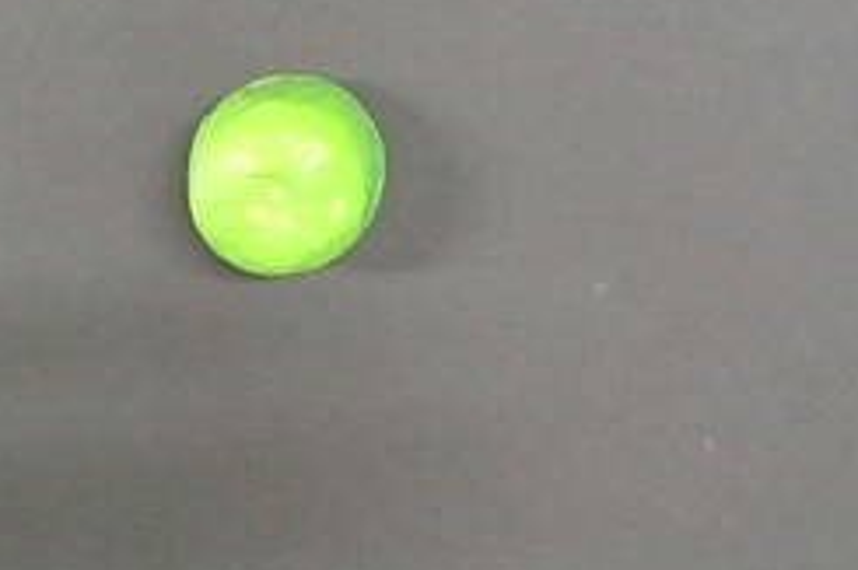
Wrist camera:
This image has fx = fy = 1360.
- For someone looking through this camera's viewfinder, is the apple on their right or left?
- left
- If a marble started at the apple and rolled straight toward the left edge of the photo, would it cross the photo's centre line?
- no
